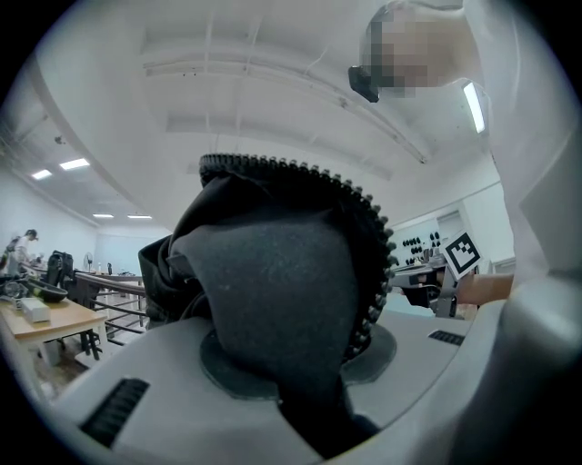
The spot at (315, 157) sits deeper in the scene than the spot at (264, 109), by 1.27 m.
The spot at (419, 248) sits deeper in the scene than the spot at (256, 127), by 1.94 m.
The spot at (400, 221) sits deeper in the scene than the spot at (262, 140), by 1.33 m.
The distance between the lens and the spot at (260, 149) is 2.74 m.
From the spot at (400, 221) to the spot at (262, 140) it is 4.38 m.
